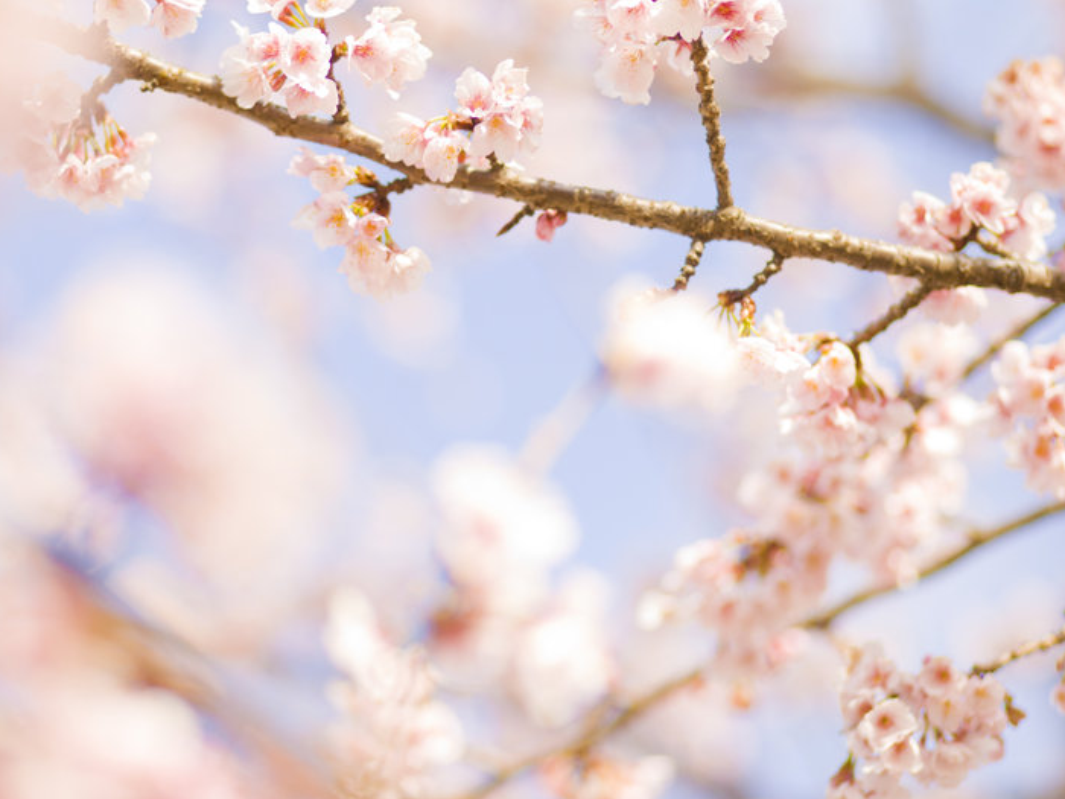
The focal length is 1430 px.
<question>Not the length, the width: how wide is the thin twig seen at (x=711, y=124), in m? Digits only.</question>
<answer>0.006</answer>
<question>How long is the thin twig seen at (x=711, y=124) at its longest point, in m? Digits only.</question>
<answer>0.060</answer>
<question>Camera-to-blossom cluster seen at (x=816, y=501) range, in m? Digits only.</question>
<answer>0.679</answer>
